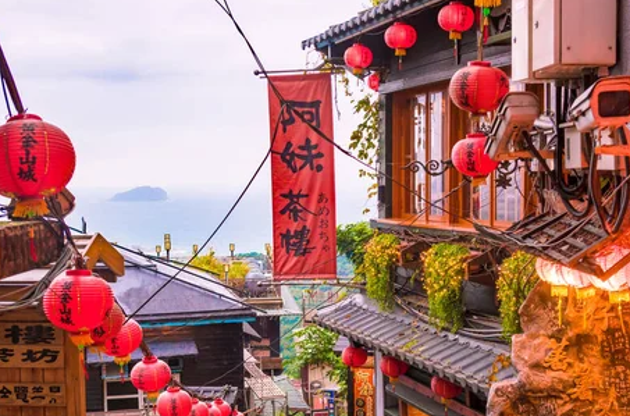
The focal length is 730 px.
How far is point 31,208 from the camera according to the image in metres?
6.41

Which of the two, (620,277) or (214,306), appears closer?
(620,277)

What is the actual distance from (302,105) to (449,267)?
149 inches

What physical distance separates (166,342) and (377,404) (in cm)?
1042

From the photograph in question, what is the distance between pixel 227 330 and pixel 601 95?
71.2 ft

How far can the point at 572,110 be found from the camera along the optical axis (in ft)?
20.8

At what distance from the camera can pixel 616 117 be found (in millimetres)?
5455

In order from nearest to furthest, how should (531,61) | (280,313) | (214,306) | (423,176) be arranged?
(531,61)
(423,176)
(214,306)
(280,313)

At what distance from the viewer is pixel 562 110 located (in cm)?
810

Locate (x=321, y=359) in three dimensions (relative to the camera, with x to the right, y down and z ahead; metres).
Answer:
(0.28, 6.18, 29.82)

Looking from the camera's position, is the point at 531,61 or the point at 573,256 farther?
the point at 531,61

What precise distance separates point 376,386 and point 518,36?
421 inches

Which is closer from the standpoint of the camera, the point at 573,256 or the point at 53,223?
the point at 573,256

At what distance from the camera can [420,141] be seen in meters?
14.4

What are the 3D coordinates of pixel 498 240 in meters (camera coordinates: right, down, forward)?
(1.97, 0.34, 7.86)

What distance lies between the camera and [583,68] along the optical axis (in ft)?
24.4

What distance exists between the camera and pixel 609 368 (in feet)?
27.6

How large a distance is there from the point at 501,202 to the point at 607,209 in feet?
17.3

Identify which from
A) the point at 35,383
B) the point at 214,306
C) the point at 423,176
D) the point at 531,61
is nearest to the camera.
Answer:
the point at 531,61

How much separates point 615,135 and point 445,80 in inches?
302

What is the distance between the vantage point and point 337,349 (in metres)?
30.8

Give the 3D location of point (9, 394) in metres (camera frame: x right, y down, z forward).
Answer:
(-3.99, 2.43, 9.52)

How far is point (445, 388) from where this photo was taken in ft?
41.3
